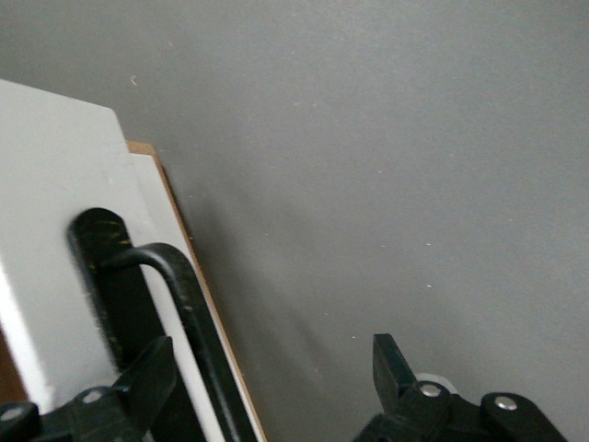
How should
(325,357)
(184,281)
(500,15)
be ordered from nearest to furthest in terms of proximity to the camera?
1. (184,281)
2. (500,15)
3. (325,357)

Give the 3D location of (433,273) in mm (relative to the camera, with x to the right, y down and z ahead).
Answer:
(104, 36, 270)

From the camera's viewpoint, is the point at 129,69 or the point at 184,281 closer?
the point at 184,281

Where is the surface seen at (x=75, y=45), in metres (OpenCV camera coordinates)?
(-0.199, -0.161, 0.317)

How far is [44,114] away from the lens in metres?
0.149

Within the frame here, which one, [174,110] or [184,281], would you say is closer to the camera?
[184,281]

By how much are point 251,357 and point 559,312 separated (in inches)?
9.54

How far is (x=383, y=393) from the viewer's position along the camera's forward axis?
135 mm

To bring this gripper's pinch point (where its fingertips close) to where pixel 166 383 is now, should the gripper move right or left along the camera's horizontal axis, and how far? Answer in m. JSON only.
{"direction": "left", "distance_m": 0.043}

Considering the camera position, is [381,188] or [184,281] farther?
[381,188]

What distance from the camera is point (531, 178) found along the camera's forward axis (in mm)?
246

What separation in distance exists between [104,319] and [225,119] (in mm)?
197

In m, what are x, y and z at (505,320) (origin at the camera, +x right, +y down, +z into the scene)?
(0.154, 0.071, 0.262)

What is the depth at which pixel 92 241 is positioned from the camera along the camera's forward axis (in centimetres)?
14.8

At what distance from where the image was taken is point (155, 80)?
0.304 m

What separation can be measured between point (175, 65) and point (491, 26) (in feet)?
0.793

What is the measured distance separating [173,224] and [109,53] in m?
0.163

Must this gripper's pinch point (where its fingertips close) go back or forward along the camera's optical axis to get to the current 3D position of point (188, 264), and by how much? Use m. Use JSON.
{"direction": "back", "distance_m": 0.021}

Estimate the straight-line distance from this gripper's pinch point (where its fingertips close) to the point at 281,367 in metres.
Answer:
0.158

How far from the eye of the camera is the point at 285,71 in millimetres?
277

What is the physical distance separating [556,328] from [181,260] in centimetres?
26.5

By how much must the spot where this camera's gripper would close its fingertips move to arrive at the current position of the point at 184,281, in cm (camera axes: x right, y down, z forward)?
(-3.3, -4.1, -2.7)

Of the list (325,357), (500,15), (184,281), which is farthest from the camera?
(325,357)

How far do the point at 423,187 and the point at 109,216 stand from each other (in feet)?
0.683

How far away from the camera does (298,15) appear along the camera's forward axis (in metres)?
0.269

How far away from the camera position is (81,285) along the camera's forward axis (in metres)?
0.144

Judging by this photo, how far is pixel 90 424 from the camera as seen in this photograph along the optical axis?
0.093m
